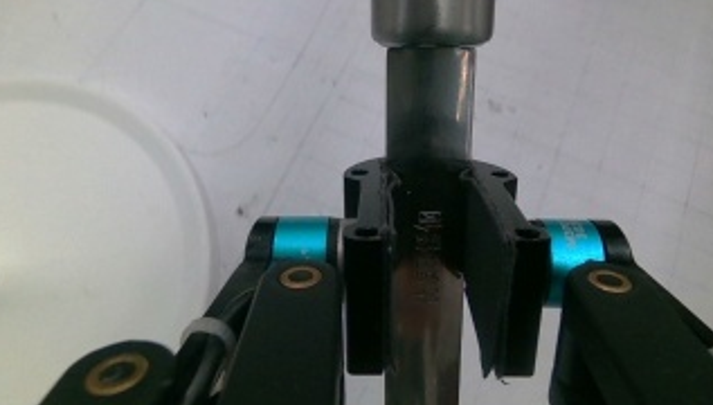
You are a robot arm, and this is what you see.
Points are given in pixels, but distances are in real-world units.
Between the point at column 127, row 257 and the point at column 10, row 325, what's the distance? Roughly is fine.
About 2in.
How much extra depth does the point at column 127, row 257 have over the point at column 410, row 41? Roughly is fine.
About 6in.
Which one's nearer, the point at column 354, row 64 or the point at column 21, row 239?
The point at column 21, row 239.
Distance of the point at column 142, row 318 from the lens? Roughly is fine.
About 9in.
From the camera's point of view, is the point at column 300, row 325 more than 5in away? Yes or no?
No.
At what distance from the camera does the point at column 10, row 325 appear? Roughly is fine.
About 9in.
